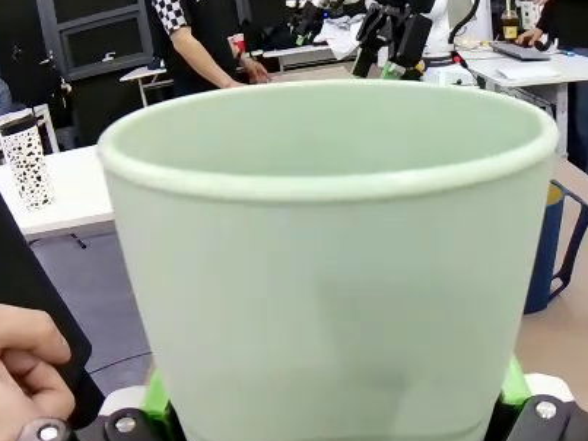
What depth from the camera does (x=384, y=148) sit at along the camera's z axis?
13.0 centimetres

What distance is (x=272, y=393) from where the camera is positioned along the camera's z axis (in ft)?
0.256

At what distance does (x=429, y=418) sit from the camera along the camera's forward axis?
0.083m

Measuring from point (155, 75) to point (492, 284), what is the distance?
4.253 meters

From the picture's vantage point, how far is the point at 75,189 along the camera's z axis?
1.088 meters

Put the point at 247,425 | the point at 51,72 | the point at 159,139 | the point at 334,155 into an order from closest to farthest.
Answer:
the point at 247,425 → the point at 159,139 → the point at 334,155 → the point at 51,72

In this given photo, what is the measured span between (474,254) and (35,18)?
5280 millimetres

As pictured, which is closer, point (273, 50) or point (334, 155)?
point (334, 155)

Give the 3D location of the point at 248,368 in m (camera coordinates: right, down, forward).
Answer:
(-0.007, 0.022, 0.076)

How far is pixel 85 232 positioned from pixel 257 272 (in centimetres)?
341.7

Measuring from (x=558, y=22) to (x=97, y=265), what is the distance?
9.046ft

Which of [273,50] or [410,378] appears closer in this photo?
[410,378]

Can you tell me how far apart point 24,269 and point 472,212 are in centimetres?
46.2

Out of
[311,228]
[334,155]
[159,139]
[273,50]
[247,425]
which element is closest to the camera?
[311,228]

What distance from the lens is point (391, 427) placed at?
8.1 cm

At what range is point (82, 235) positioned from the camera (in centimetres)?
319.0

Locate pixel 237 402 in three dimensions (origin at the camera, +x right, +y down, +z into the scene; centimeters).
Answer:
(-0.9, 2.9, 8.1)

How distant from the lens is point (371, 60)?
2.239 ft

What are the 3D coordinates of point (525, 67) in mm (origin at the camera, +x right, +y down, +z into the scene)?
(968, -635, 2002)

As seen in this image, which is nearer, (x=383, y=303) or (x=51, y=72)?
(x=383, y=303)

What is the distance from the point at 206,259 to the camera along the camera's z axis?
0.069 m

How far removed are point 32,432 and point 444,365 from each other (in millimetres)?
82

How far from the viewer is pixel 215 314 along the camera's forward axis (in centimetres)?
7.4
